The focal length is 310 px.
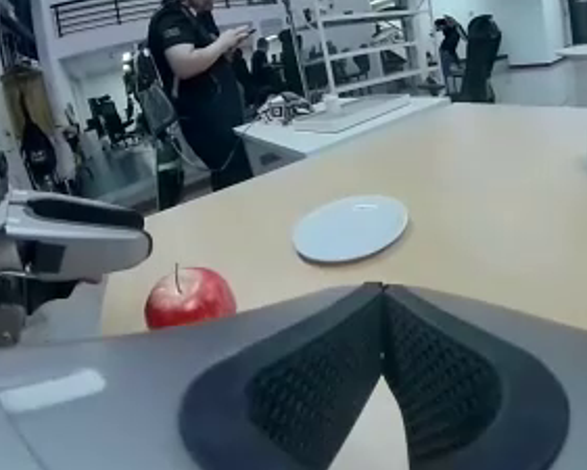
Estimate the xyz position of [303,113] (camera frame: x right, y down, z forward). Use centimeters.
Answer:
(2.7, -47.3, 120.7)

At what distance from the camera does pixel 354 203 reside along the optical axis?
0.467 m

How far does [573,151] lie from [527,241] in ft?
0.880

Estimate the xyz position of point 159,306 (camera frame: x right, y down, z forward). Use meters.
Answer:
(-0.111, 0.061, 0.277)

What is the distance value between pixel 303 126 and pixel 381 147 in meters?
0.429

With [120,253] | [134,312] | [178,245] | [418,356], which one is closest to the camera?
[418,356]

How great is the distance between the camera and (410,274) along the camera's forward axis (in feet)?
1.035

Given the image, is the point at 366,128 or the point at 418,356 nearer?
the point at 418,356

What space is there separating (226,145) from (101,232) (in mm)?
1334

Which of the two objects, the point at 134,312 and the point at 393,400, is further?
the point at 134,312

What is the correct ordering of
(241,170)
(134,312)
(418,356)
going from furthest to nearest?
1. (241,170)
2. (134,312)
3. (418,356)

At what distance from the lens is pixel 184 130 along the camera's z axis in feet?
4.743

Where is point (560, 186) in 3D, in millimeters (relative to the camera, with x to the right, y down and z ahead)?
(348, -42, 322)

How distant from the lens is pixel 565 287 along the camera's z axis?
0.218 metres

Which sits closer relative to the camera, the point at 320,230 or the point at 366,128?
the point at 320,230

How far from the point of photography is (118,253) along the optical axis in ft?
0.710

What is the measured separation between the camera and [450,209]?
1.256 ft

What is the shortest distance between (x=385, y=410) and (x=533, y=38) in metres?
5.320

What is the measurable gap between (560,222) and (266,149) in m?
0.954

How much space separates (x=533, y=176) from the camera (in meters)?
0.365

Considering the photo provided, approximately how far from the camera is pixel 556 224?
0.277m

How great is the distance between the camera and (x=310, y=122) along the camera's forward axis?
41.59 inches

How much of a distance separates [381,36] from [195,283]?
4.062m
